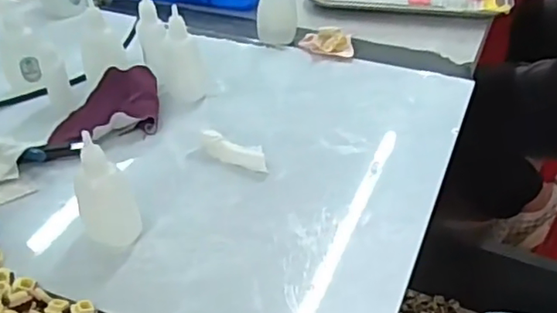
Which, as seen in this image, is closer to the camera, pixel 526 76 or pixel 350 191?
pixel 350 191

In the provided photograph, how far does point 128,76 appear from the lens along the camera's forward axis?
0.581 m

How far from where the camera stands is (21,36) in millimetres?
575

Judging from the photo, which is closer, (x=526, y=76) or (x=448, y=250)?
(x=448, y=250)

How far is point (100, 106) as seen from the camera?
559 mm

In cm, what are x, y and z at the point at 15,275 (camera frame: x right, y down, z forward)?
(-18.5, 8.4, 40.3)

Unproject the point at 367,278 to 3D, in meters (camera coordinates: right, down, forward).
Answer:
(0.063, 0.087, 0.402)

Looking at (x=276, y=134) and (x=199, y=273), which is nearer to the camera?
(x=199, y=273)

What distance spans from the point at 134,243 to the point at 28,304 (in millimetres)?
89

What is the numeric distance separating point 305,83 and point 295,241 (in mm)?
231

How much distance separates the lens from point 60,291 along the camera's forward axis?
0.395m

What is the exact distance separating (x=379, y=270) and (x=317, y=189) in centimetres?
9.8

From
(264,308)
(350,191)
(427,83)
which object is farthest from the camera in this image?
(427,83)

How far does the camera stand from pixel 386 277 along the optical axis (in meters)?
0.403

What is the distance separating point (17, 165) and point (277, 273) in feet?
0.811

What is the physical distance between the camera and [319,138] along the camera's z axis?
53.5 centimetres

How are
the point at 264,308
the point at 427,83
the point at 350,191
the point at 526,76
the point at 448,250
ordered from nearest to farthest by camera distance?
the point at 264,308, the point at 350,191, the point at 427,83, the point at 448,250, the point at 526,76

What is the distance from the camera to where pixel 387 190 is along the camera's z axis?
48.1 cm

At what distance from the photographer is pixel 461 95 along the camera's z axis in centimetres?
58.6

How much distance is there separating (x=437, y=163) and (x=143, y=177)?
0.832 ft

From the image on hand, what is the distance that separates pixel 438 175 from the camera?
495mm

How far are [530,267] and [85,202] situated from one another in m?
0.544

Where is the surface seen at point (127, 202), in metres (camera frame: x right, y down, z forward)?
(-0.111, 0.035, 0.426)
